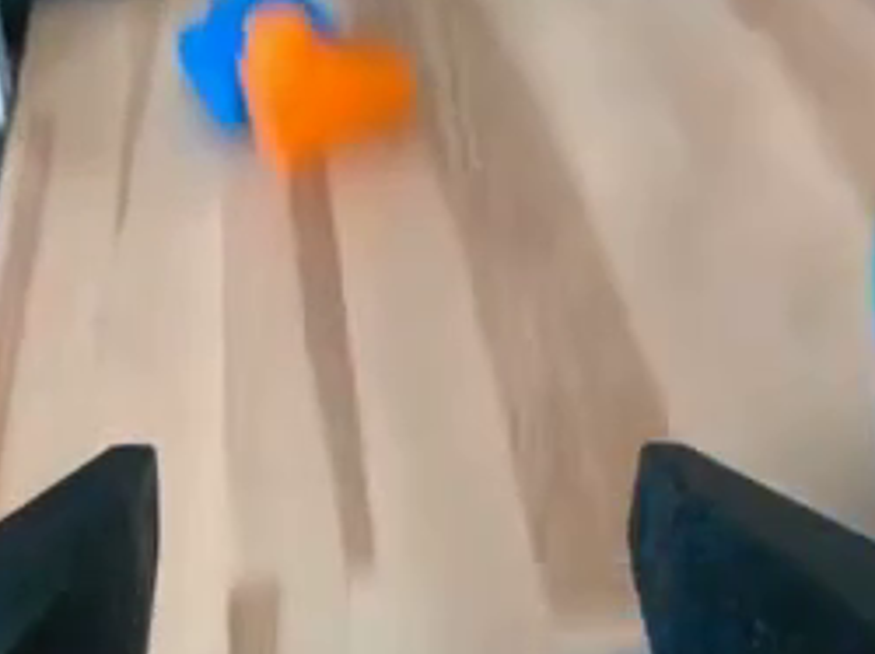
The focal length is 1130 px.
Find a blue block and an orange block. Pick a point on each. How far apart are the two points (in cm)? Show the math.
Blue block: pixel (211, 47), depth ≈ 48.6 cm
Orange block: pixel (327, 85), depth ≈ 45.0 cm
Offset across the image ≈ 5.4 cm
Depth offset = 48.6 - 45.0 = 3.6 cm
Total distance = sqrt(offset across the image^2 + depth offset^2) = sqrt(5.4^2 + 3.6^2) = 6.5 cm
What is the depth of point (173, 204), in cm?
45.8
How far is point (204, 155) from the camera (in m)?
0.48
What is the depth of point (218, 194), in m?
0.46
